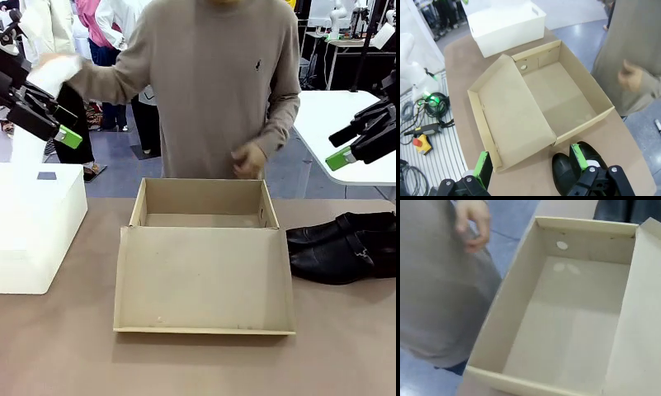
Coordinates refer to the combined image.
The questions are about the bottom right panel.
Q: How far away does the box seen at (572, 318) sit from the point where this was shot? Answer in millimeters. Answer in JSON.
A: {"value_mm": 578}
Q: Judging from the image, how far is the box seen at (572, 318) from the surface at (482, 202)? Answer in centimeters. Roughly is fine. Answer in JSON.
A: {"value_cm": 30}
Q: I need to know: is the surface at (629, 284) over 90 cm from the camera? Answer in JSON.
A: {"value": false}
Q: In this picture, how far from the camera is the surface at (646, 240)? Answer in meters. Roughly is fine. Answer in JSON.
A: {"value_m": 0.49}
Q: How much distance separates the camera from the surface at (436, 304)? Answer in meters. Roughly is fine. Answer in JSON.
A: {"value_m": 0.61}
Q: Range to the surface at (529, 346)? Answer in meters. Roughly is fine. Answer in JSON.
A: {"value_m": 0.57}
